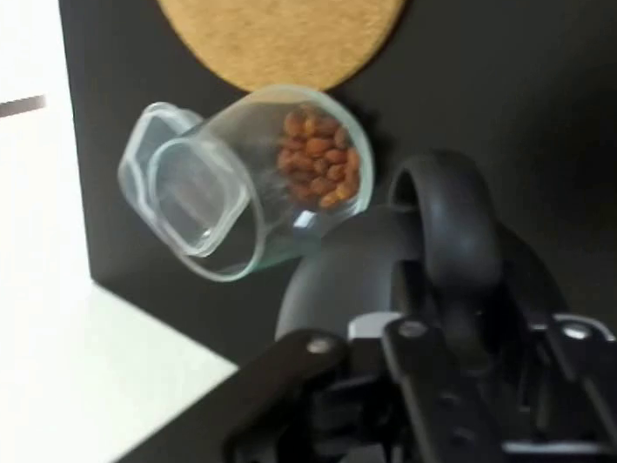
Which is at less depth: point (1, 221) or point (196, 191)? -> Point (196, 191).
Distance of the looped handle near (452, 216) from the lens? No need to be exact. Say it as you would aloud. -> Fifteen centimetres.
Distance from camera: which is greater, point (267, 278) or point (296, 70)? -> Point (267, 278).
